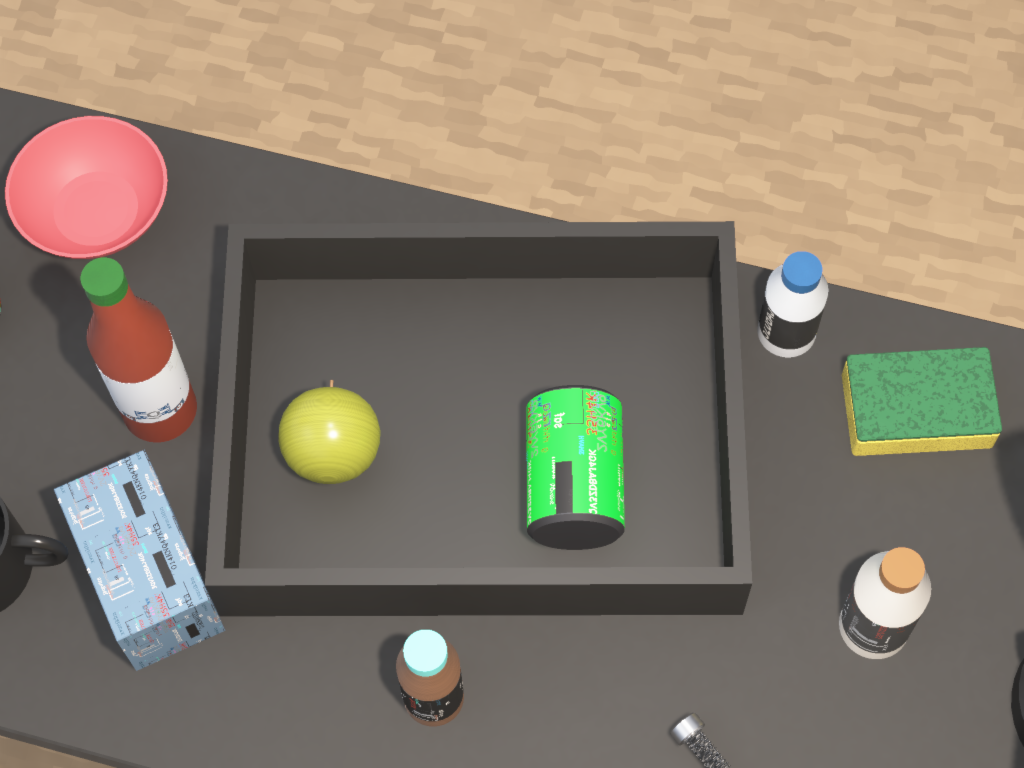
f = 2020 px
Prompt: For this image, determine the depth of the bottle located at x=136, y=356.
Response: Somewhere near 1.47 m.

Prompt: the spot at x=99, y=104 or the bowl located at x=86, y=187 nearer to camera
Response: The bowl located at x=86, y=187 sits closer.

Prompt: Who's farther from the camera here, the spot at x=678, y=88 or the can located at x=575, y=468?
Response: The spot at x=678, y=88 lies farther out.

